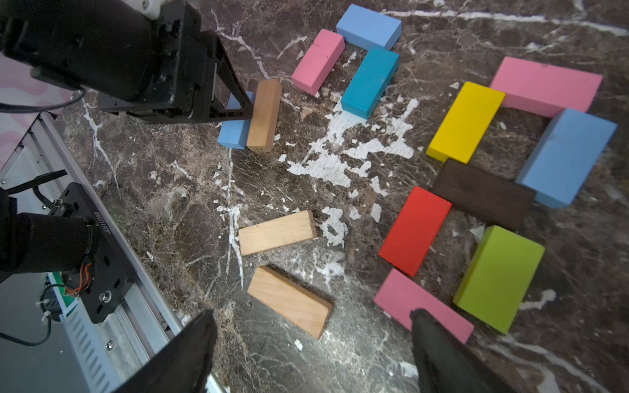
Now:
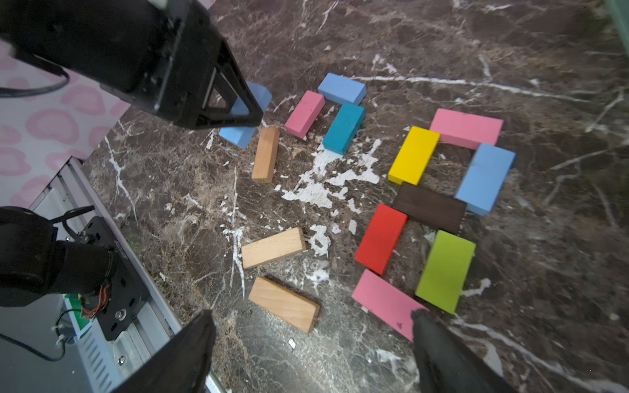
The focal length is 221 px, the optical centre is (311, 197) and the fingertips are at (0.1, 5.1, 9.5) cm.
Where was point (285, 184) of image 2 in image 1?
[291, 154]
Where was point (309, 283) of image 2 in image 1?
[320, 277]
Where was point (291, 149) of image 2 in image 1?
[300, 109]
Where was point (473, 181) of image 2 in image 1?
[549, 163]
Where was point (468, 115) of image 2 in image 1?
[549, 67]
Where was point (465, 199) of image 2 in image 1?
[534, 186]
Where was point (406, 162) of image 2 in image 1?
[453, 133]
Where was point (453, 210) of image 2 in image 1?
[516, 200]
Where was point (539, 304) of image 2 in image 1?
[621, 328]
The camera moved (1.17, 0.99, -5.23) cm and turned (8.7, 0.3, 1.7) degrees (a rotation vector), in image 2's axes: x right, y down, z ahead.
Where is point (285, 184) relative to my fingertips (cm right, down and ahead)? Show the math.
In image 1: (291, 154)
Lens distortion: small
With the camera's turn undone = (291, 154) rotated by (-8.7, -0.3, -1.7) degrees = (289, 189)
Parallax in y = 189 - 184 = 5 px, too small to triangulate
Depth ≈ 29.1 cm
Right of the camera ≈ -3.5 cm
Down from the camera ≈ -1.5 cm
From the fingertips = (right, down, depth) - fingertips = (-3.5, -1.5, 29.1) - (0.1, 5.1, 9.5) = (-3.6, -6.6, 19.6) cm
Would the fingertips close on that exact spot? no
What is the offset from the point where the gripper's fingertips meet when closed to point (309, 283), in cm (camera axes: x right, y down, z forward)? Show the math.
In image 1: (320, 277)
Lens distortion: small
With the camera's turn undone = (320, 277) rotated by (-8.7, -0.3, -1.7) degrees = (322, 317)
Parallax in y = 317 - 283 = 34 px
Pixels from centre = 317 - 197 = 120 px
Depth = (focal length × move down - pixels from centre × move ahead) / parallax = (221 × 0.99 - 120 × (-5.23)) / 34 = (218.79 - (-627.6)) / 34 = 846.39 / 34 = 24.9 cm
Right of the camera ≈ -0.3 cm
Down from the camera ≈ 9.1 cm
From the fingertips = (right, down, depth) - fingertips = (-0.3, 9.1, 24.9) - (0.1, 5.1, 9.5) = (-0.4, 4.0, 15.4) cm
Would the fingertips close on that exact spot? no
